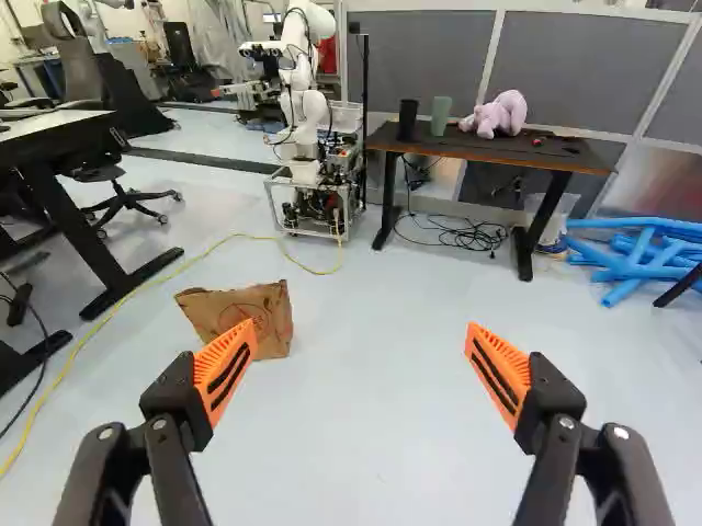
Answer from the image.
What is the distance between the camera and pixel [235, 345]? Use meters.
0.152 m

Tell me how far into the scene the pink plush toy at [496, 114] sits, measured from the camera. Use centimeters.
130.5 cm

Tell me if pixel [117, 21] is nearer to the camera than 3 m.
no

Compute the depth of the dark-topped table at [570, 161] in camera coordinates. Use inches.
43.6 in

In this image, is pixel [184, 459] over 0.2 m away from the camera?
no

